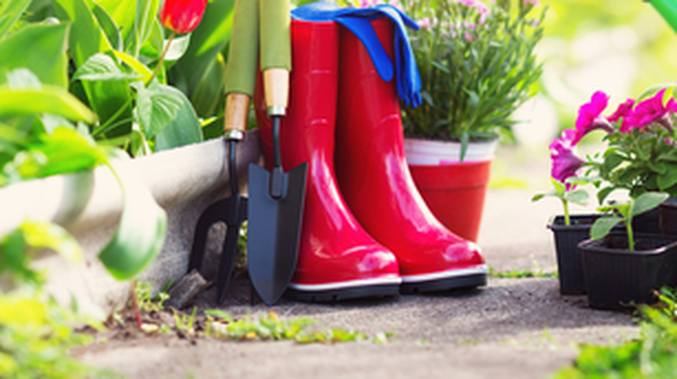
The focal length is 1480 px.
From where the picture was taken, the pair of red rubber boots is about 1.38 m away.
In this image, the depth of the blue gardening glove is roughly 1.36 m.
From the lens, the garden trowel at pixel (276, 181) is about 1.31 m away.
